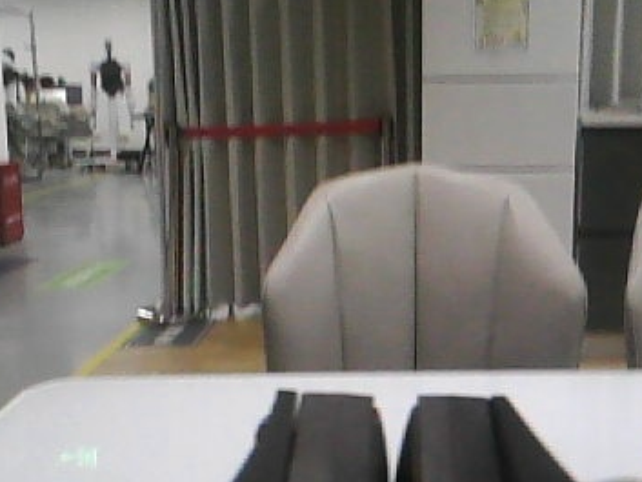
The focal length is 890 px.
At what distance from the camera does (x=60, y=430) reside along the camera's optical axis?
0.785 metres

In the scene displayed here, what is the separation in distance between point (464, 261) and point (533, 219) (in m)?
0.115

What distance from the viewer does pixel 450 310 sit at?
1.271 metres

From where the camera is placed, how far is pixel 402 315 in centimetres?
127.8

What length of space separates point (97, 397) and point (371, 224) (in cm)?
52.7

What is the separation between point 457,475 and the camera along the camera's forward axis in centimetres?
9.8

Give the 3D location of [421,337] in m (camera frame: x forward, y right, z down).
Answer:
(1.283, 0.144, 0.139)

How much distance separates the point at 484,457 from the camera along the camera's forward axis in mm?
101

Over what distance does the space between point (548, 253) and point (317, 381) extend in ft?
1.529

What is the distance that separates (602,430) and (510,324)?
48.2cm

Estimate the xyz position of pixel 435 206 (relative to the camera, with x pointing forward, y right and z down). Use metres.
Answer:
(1.293, 0.167, -0.050)

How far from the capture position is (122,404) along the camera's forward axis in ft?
2.762

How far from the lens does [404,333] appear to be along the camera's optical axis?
1.278 meters

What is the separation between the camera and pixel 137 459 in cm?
72.5

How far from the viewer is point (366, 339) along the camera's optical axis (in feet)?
4.139

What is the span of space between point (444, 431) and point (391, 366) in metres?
1.180

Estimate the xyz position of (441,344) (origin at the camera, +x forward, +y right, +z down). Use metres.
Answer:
(1.274, 0.172, 0.149)
